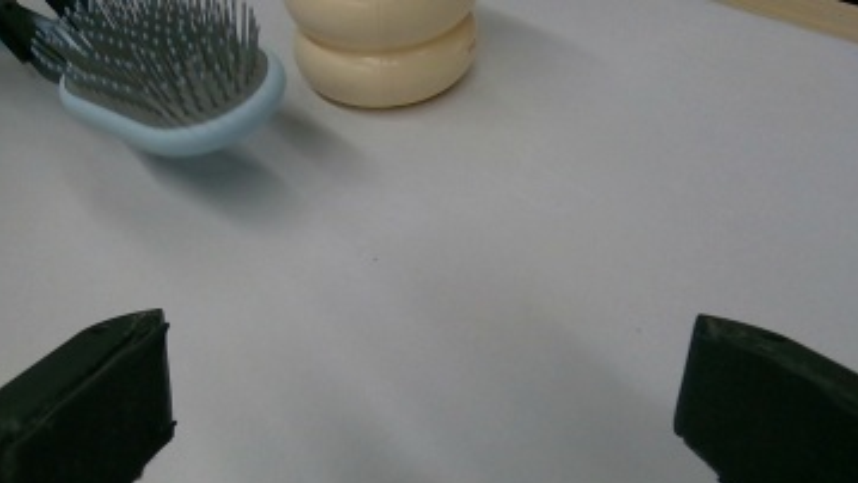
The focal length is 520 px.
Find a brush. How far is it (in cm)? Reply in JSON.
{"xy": [163, 68], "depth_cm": 21.1}
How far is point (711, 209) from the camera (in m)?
0.217
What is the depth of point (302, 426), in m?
0.175
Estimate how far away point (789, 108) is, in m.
0.253
